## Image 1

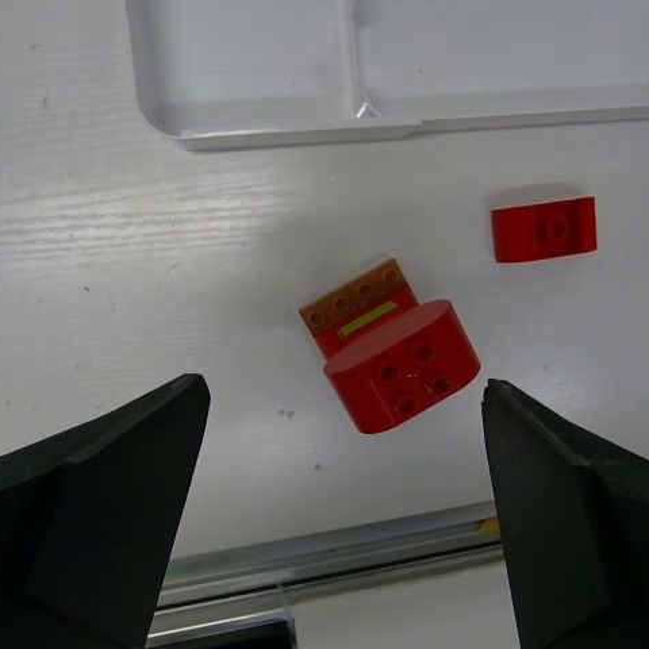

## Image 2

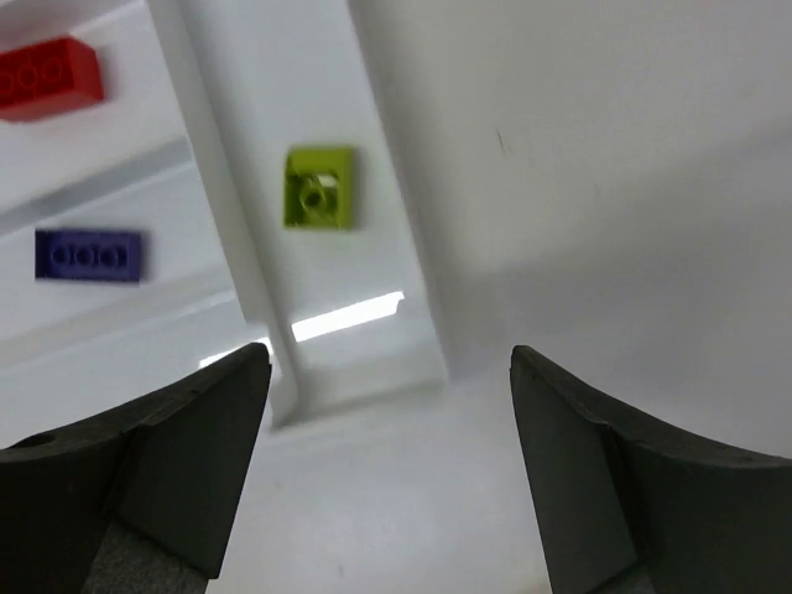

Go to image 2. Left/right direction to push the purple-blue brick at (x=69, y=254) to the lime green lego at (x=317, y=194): right.
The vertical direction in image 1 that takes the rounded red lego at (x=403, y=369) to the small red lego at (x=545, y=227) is up.
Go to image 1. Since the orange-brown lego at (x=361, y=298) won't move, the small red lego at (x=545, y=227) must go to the left in the image to meet it.
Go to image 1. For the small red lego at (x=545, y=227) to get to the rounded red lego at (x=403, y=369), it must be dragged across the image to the left.
